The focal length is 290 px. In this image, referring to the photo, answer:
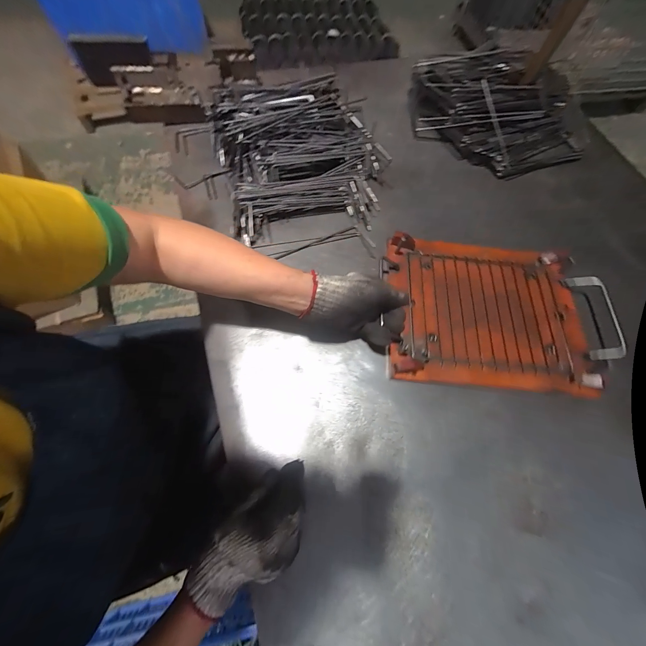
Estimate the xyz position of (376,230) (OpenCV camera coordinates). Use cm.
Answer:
(9.6, -16.7, 51.4)

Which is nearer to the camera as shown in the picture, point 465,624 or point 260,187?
point 465,624

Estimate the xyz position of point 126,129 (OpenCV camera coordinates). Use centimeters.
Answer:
(-106.8, -105.3, 155.6)

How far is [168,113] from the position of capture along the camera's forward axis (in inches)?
21.98

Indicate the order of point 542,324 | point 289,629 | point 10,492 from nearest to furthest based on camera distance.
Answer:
point 10,492 < point 289,629 < point 542,324

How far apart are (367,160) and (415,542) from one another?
23.63 inches

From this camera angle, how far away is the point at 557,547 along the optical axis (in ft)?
1.14

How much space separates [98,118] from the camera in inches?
60.43

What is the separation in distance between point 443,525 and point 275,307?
338 millimetres

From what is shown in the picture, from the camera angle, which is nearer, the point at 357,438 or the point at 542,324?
the point at 357,438

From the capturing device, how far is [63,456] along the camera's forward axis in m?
0.21

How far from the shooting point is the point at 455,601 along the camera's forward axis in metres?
0.32

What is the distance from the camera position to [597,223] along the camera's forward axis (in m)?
0.57

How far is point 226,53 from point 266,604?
2.951ft

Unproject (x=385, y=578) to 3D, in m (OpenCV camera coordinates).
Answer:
(0.072, 0.293, 0.328)

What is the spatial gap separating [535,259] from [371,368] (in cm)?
35.4

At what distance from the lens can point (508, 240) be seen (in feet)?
1.77

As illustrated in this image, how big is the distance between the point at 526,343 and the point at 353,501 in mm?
347

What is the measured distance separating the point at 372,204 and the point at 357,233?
0.07 m

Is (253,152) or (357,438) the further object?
(253,152)

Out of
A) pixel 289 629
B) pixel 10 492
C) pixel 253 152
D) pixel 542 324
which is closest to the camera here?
pixel 10 492

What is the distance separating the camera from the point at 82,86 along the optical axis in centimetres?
154.8

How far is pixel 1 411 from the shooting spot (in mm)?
177
